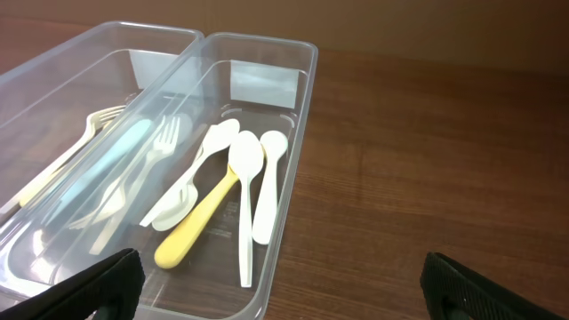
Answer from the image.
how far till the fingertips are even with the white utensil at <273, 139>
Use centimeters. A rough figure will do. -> 26 cm.
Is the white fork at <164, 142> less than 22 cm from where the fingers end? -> Nope.
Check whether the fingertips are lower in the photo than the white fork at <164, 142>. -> Yep.
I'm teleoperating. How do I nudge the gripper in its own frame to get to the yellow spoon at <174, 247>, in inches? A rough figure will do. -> Left: 3 in, down: 4 in and forward: 4 in.
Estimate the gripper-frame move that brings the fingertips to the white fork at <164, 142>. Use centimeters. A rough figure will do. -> Left: 14 cm, down: 5 cm and forward: 24 cm.
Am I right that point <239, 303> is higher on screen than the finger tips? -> Nope.
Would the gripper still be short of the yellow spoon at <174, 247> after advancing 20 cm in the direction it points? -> Nope.
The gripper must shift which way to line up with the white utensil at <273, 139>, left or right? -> Left.
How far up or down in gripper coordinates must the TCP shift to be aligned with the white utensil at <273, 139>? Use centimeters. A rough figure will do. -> Down: 5 cm.
